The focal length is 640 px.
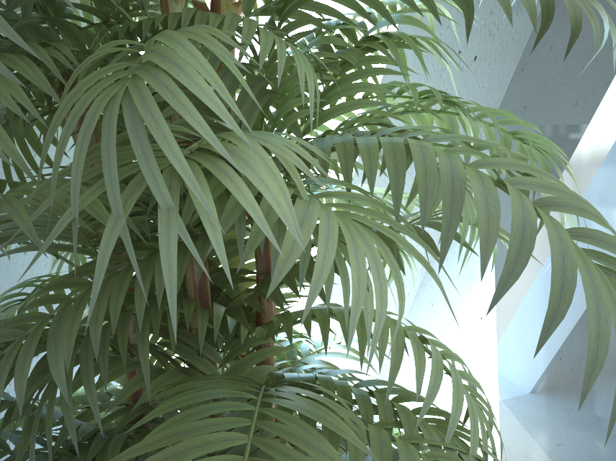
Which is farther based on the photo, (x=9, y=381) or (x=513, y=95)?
(x=513, y=95)

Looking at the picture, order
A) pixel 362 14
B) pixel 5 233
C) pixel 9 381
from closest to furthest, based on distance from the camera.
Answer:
pixel 5 233
pixel 9 381
pixel 362 14

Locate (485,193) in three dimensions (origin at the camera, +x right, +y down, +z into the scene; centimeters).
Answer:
(12, -2, 42)

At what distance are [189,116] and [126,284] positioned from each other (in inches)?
11.8

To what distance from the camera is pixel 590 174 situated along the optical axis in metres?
1.66

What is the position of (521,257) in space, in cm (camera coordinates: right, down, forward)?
(13, 2, 39)

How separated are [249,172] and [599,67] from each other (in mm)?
1526

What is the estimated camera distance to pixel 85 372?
575 millimetres

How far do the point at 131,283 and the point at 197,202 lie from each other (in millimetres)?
426

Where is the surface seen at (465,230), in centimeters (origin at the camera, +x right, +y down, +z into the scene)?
(13, 0, 53)

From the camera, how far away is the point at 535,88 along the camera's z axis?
71.3 inches

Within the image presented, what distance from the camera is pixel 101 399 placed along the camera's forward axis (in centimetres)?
78

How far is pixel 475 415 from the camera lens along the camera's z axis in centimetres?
59

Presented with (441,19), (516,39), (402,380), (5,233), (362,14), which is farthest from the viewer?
(402,380)

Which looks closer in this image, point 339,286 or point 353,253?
point 353,253

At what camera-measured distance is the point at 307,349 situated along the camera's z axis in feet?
3.02

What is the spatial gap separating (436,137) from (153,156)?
10.0 inches

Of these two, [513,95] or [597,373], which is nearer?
[597,373]

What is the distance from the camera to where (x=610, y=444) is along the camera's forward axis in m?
1.66

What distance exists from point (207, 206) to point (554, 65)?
1665 millimetres

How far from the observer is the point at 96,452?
652 millimetres

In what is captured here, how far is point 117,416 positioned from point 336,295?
5.17 feet

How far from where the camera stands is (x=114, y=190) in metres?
0.32
